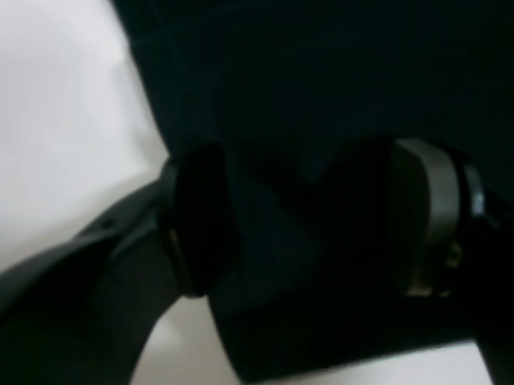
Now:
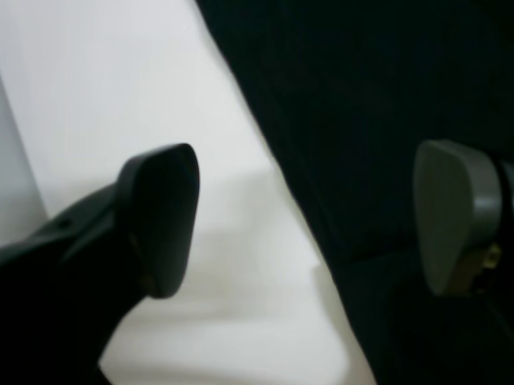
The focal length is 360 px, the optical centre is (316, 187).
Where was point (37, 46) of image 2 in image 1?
out of view
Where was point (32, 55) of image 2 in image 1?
out of view
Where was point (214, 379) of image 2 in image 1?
out of view
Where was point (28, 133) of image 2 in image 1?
out of view
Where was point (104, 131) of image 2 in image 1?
out of view
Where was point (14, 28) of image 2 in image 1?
out of view
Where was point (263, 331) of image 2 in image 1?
out of view
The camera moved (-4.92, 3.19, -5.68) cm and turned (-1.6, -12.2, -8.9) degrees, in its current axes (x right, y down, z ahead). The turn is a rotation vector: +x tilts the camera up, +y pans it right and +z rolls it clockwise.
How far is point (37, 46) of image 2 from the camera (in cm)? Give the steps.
In image 1: out of view, so can't triangulate
Depth by eye ≈ 26.2 cm
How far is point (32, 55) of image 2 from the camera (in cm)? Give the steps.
In image 1: out of view, so can't triangulate
Depth by eye ≈ 26.6 cm
